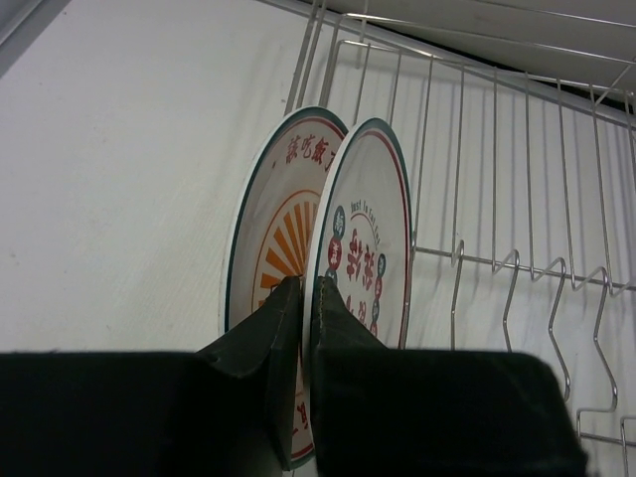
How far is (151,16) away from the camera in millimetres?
383

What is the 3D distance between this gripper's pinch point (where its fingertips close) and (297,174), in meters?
0.055

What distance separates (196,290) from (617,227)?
1.178 feet

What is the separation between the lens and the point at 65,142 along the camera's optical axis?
0.330m

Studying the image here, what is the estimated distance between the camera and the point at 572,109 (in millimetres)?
377

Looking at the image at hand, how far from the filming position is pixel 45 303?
0.284m

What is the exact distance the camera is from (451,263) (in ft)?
1.023

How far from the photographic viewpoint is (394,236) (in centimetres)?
24.9

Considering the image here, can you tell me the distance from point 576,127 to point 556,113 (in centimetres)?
2.3

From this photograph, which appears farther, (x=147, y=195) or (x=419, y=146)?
(x=419, y=146)

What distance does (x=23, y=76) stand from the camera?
350 mm

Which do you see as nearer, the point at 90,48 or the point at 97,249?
the point at 97,249

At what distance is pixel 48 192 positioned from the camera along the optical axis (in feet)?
1.029

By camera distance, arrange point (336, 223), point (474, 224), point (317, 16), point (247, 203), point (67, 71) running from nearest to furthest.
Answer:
point (247, 203) → point (336, 223) → point (474, 224) → point (67, 71) → point (317, 16)

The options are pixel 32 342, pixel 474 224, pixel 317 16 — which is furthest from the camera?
pixel 317 16

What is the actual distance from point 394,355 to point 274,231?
5.27 inches

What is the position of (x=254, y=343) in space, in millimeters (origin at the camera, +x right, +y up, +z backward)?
(-14, -22, -84)

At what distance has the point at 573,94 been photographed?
0.384 meters

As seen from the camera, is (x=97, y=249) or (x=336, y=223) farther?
(x=97, y=249)

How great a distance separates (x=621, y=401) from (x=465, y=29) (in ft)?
1.244

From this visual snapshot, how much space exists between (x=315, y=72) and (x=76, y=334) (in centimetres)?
30.3

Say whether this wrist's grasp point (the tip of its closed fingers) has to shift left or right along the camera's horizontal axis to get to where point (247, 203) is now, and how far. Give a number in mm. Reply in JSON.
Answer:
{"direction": "left", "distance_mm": 22}

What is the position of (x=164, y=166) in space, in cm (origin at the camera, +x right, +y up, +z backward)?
(-13.2, 6.6, -32.8)

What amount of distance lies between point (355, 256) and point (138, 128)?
249 millimetres

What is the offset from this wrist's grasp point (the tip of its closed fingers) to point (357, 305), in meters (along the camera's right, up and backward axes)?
(0.026, -0.017, -0.061)

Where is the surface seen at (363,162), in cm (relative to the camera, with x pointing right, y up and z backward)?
(2.1, 4.0, -19.2)

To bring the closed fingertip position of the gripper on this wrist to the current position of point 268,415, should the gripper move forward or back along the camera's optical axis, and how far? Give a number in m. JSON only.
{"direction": "back", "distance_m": 0.073}
